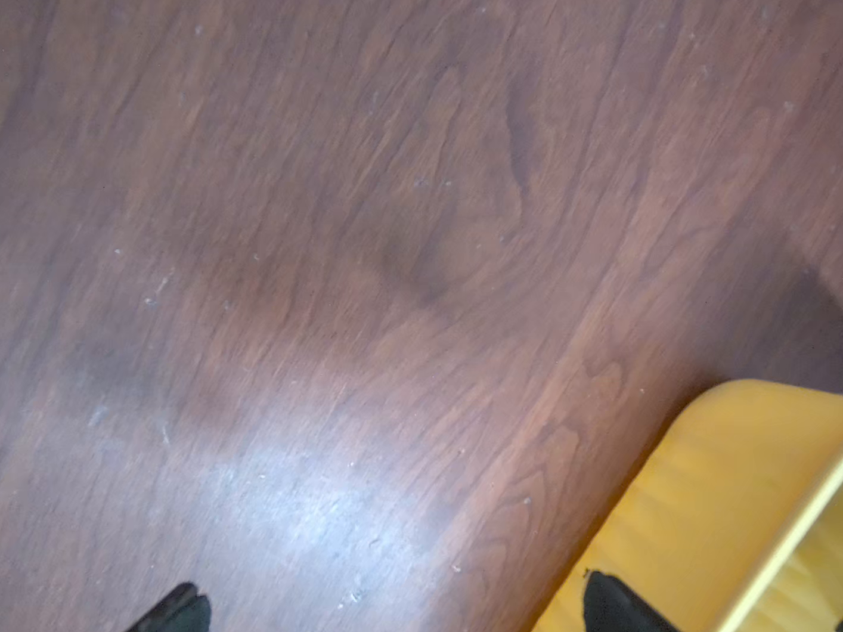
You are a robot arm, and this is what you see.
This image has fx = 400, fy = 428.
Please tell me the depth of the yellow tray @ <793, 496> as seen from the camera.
about 13.1 centimeters
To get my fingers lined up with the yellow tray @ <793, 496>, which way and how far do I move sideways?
12.8 centimeters right
